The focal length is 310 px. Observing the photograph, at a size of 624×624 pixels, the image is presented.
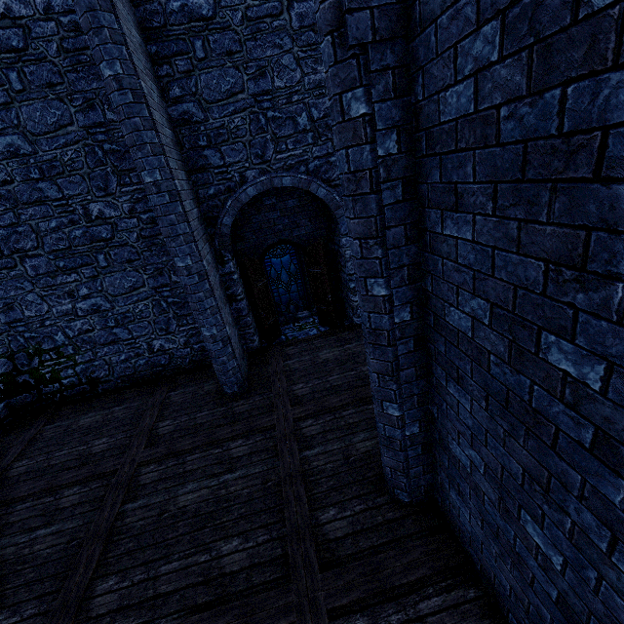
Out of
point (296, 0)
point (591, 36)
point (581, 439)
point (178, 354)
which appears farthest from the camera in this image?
point (178, 354)

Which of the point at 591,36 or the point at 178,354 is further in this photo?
the point at 178,354

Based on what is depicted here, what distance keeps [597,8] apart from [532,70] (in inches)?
11.3

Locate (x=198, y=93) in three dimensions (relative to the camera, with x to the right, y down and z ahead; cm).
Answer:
(-234, -451, 642)

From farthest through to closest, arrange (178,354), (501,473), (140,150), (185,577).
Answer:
(178,354), (140,150), (185,577), (501,473)

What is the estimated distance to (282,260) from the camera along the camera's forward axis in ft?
36.2

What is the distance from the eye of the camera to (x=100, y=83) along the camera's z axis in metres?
6.10

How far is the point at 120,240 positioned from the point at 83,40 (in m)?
3.69

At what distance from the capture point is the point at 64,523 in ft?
16.4

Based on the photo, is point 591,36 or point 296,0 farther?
point 296,0

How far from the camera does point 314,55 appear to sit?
6527mm

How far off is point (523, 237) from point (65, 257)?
873 centimetres

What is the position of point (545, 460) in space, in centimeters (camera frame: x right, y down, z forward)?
(145, 92, 193)

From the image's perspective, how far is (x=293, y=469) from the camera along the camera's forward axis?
16.5 feet

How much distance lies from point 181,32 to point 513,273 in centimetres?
763

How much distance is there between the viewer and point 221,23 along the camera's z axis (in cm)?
608

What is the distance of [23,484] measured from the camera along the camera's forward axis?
19.4 feet

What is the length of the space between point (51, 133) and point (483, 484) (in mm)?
9165

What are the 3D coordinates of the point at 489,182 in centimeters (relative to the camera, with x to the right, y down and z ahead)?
(103, -75, 180)

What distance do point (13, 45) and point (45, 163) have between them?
1.95 metres

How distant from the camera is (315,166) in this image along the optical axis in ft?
24.0

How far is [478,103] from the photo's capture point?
68.6 inches

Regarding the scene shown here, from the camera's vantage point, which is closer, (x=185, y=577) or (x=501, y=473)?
(x=501, y=473)
